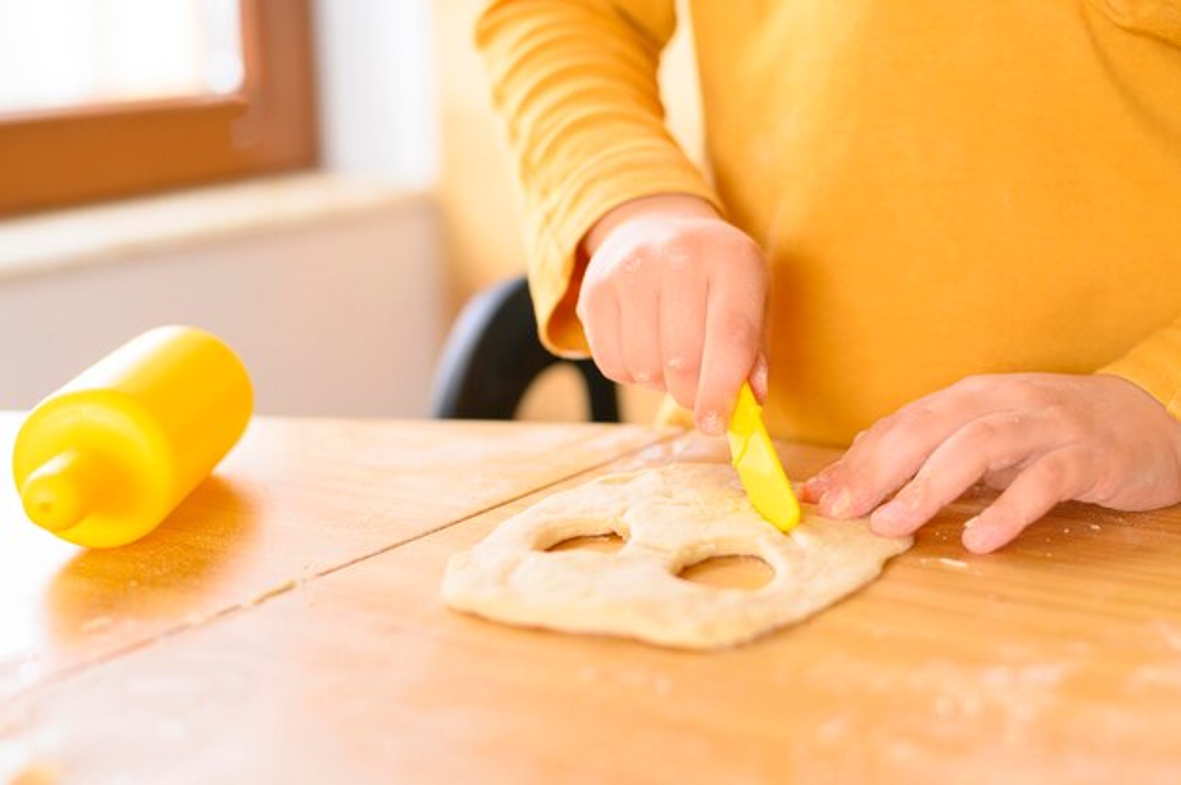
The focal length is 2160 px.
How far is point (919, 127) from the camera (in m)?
0.94
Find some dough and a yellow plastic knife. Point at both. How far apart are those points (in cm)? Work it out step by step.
Dough: pixel (655, 563), depth ~ 77.3 cm
Yellow plastic knife: pixel (761, 465), depth ~ 81.5 cm
Difference across the image ~ 5.3 cm
Depth difference = 81.5 - 77.3 = 4.2 cm
Total distance = sqrt(difference across the image**2 + depth difference**2) = sqrt(5.3**2 + 4.2**2) = 6.8 cm
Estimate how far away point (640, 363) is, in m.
0.87
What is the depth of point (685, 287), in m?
0.86
